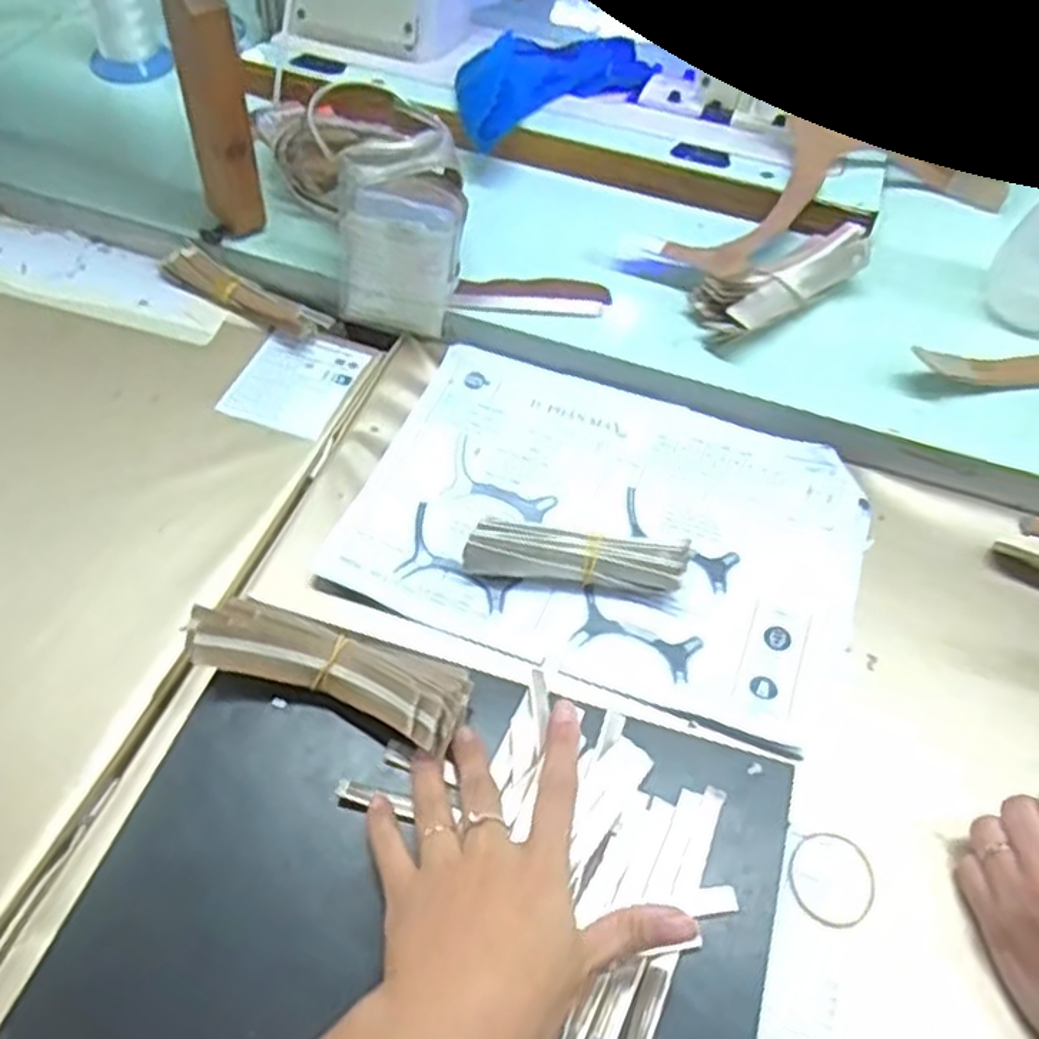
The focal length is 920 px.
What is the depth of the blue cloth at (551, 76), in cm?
78.5
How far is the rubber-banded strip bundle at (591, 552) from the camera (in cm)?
54.3
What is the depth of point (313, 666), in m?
0.445
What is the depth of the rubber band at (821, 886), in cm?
45.0
